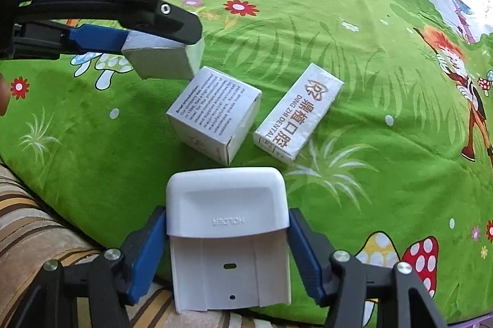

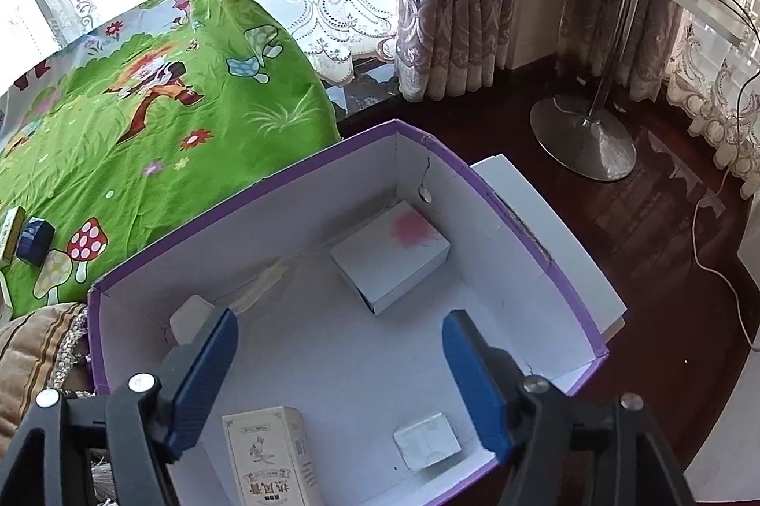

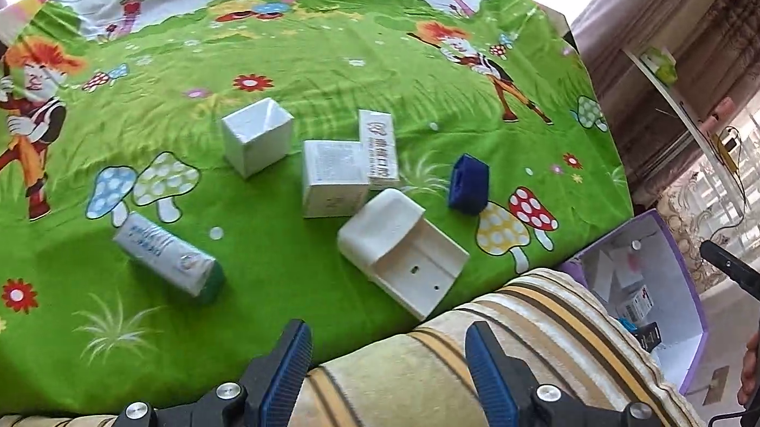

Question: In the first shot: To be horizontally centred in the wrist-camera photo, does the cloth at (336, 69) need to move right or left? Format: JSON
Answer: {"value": "left"}

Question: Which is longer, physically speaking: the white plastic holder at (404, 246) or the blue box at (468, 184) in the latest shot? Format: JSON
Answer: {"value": "white plastic holder"}

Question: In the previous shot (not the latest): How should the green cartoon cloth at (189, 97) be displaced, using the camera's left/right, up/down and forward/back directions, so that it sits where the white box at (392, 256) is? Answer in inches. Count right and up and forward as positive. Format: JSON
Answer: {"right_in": 8.7, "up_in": -6.8, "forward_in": -2.8}

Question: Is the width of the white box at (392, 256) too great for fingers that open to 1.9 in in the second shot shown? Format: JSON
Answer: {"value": true}

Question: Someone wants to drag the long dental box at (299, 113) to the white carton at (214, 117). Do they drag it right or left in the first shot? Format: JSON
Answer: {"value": "left"}

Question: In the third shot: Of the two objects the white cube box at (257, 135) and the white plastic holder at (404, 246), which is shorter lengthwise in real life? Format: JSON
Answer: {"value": "white cube box"}

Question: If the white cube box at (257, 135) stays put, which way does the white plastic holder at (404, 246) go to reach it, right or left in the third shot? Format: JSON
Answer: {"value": "left"}

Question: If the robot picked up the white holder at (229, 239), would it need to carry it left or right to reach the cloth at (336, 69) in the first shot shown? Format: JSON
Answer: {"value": "right"}

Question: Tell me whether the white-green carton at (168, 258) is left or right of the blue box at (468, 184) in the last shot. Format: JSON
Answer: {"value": "left"}

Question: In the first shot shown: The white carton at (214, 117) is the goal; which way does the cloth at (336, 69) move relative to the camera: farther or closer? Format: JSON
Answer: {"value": "closer"}

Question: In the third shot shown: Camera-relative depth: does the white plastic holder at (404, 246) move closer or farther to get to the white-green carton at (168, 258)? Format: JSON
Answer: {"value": "closer"}

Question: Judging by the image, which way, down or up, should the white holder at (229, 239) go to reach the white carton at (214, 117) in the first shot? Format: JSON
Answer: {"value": "up"}

